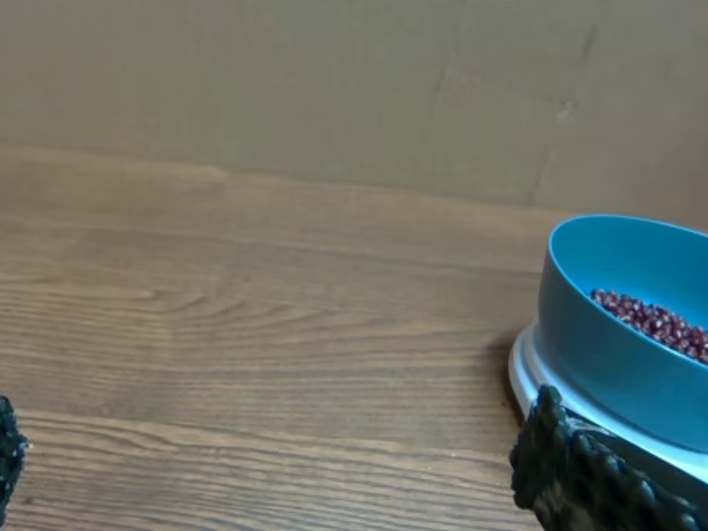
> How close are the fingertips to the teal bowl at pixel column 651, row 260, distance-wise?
approx. 380 mm
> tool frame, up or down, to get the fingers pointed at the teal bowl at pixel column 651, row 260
down
